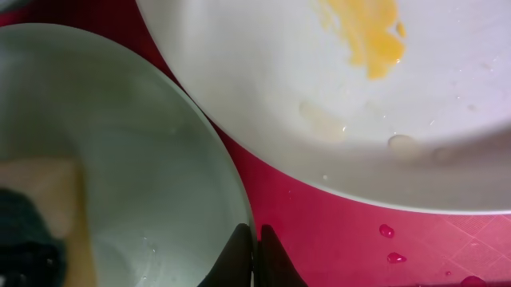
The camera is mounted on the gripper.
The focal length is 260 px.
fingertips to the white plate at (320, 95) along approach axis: 0.8 in.
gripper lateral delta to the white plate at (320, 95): 1.0 in right.
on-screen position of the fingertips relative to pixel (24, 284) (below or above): Above.
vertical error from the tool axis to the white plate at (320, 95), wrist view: 1.9 in up.
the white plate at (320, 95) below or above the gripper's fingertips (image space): Above.
